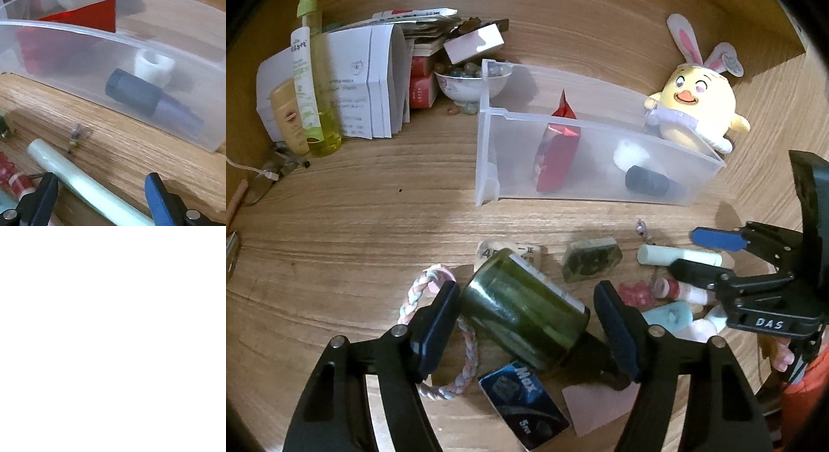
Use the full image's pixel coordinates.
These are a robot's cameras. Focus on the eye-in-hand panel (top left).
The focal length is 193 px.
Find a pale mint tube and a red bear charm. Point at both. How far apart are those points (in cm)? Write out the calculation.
Pale mint tube: at (91, 191), depth ≈ 11.4 cm
Red bear charm: at (1, 169), depth ≈ 13.4 cm
Difference across the image ≈ 7.2 cm
Depth difference = 13.4 - 11.4 = 2.0 cm
Straight-line distance = sqrt(difference across the image^2 + depth difference^2) = sqrt(7.2^2 + 2.0^2) = 7.5 cm
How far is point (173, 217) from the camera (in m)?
0.072
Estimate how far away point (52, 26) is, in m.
0.120
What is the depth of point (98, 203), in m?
0.111
